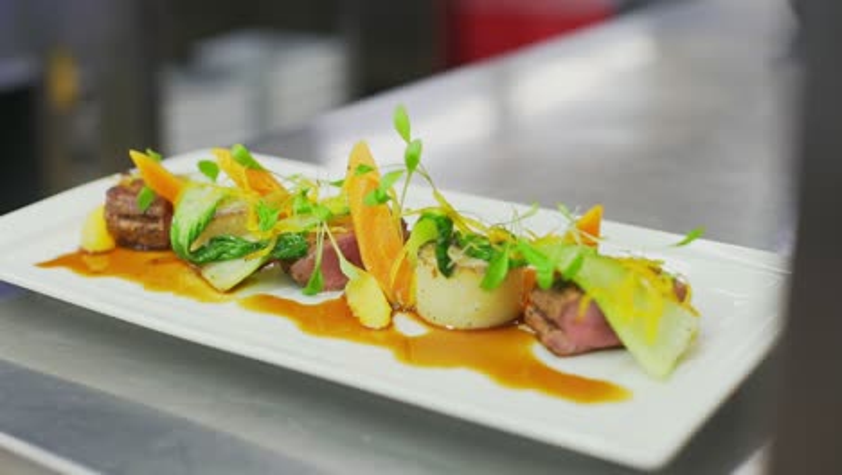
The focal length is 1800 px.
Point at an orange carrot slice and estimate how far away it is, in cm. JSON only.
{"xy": [376, 231], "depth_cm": 67.9}
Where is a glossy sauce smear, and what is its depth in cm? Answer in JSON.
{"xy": [342, 324], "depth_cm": 64.7}
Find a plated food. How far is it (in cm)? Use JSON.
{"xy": [394, 254], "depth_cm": 67.8}
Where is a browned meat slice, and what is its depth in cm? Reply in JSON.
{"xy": [567, 322], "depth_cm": 61.4}
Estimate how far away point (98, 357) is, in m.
0.66
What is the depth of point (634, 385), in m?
0.59
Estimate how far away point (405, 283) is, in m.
0.67
